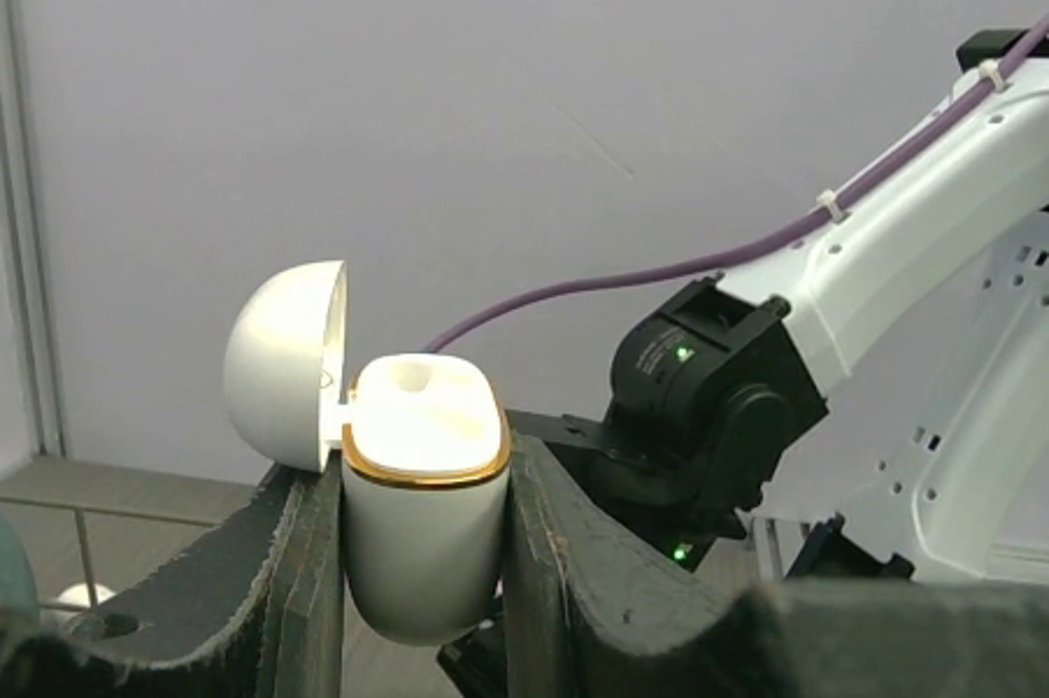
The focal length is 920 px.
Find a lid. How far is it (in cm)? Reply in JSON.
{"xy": [287, 347], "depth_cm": 11.8}
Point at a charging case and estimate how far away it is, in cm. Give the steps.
Pixel: (422, 431)
Opposite edges: (274, 277), (492, 596)
Apparent size = sqrt((492 - 274)^2 + (596 - 277)^2) = 386 px
Real size: about 5.3 cm
Depth = focal length * real size / apparent size = 920 * 5.3 / 386 = 12.6 cm
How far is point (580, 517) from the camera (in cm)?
10.2
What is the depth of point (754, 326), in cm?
37.8
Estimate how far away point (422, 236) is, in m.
0.82
